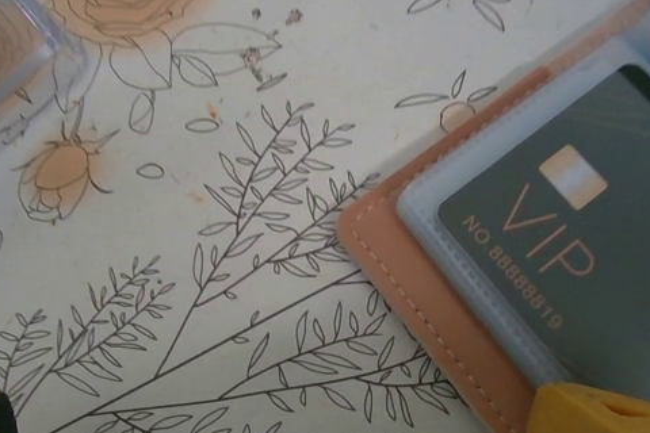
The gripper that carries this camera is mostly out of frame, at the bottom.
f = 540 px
[INFO] gripper advance to level with the card holder near (494, 387): 0.01 metres
[INFO] gripper advance to level with the black card near (578, 225): 0.02 metres
[INFO] TCP lateral offset to the black card near (578, 225): right 0.06 metres
[INFO] lateral correction for the card holder near (494, 387): right 0.04 metres
